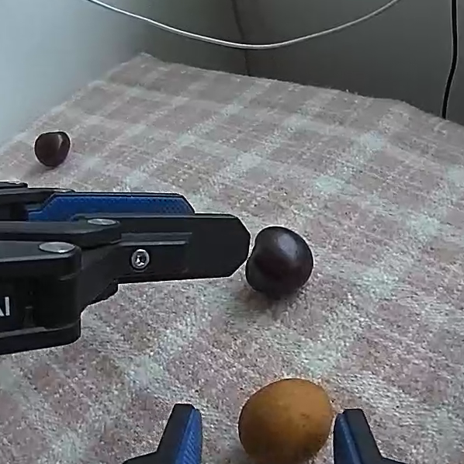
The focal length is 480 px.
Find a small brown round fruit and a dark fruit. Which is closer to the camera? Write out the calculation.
Small brown round fruit: pixel (286, 417), depth ≈ 12.4 cm
Dark fruit: pixel (282, 263), depth ≈ 16.7 cm
Comparison: 12.4 < 16.7
Answer: small brown round fruit
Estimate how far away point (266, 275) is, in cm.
17.0
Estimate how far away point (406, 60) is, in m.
0.343
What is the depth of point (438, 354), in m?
0.151
